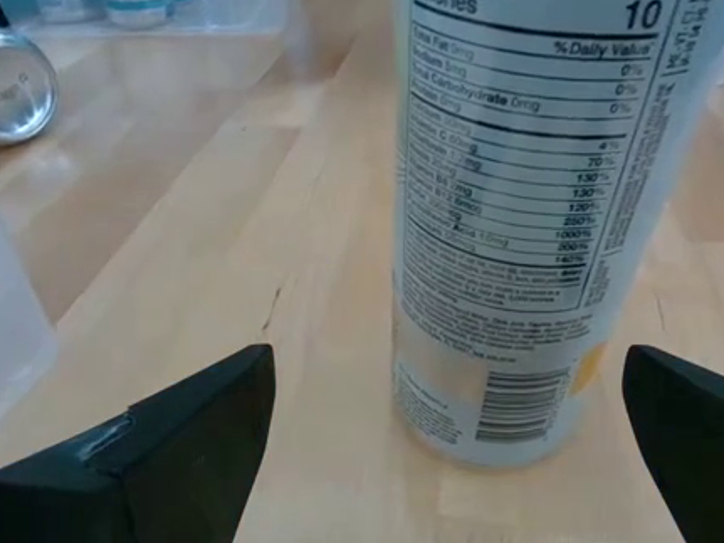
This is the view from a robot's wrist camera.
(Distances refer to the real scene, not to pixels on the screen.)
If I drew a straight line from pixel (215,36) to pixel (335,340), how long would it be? That's roughly 33.5 cm.
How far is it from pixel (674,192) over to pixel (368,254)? approx 15.4 cm
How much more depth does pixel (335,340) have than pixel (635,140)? I'd say 10.6 cm.
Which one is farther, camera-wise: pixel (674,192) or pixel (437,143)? Pixel (674,192), it's more distant.
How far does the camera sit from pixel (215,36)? I'd say 43.2 cm.
